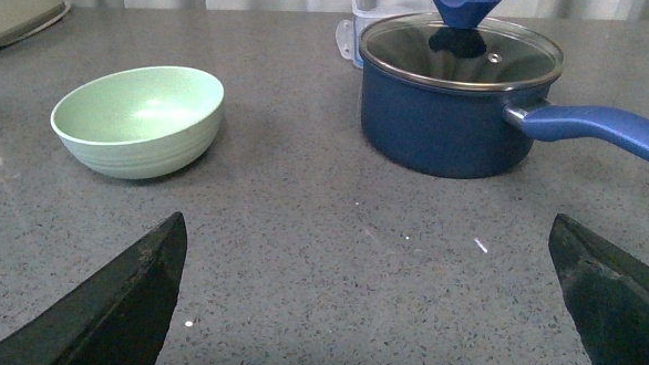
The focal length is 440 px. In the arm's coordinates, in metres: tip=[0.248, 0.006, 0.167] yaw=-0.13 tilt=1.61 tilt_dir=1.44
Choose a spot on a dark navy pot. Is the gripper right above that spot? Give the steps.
Dark navy pot: at (462, 104)
Going straight down, the gripper lands: below the image
Offset right in the image ≈ 0.092 m
Offset up in the image ≈ 0.217 m
Image right, in the arm's axes = (cos(yaw), sin(yaw)) = (cos(-0.13), sin(-0.13)) = (0.992, -0.130)
Image up, in the arm's axes = (-sin(yaw), cos(yaw)) = (0.130, 0.992)
Move = offset right × image right + offset up × image up = 0.092 × (0.992, -0.130) + 0.217 × (0.130, 0.992) = (0.119, 0.203) m
Goal = tip + move = (0.248, 0.006) + (0.119, 0.203) = (0.367, 0.209) m
Length of the move = √(0.119² + 0.203²) = 0.235 m
Lined up (within 0.02 m)? 0.235 ≥ 0.02, so no
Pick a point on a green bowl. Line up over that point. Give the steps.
Green bowl: at (138, 122)
Going straight down, the gripper lands: below the image
Offset right in the image ≈ -0.189 m
Offset up in the image ≈ 0.295 m
Image right, in the arm's axes = (cos(yaw), sin(yaw)) = (cos(-0.13), sin(-0.13)) = (0.992, -0.130)
Image up, in the arm's axes = (-sin(yaw), cos(yaw)) = (0.130, 0.992)
Move = offset right × image right + offset up × image up = -0.189 × (0.992, -0.130) + 0.295 × (0.130, 0.992) = (-0.149, 0.317) m
Goal = tip + move = (0.248, 0.006) + (-0.149, 0.317) = (0.099, 0.323) m
Length of the move = √((-0.149)² + 0.317²) = 0.350 m
Lined up before moving (within 0.02 m)? 0.350 ≥ 0.02, so no
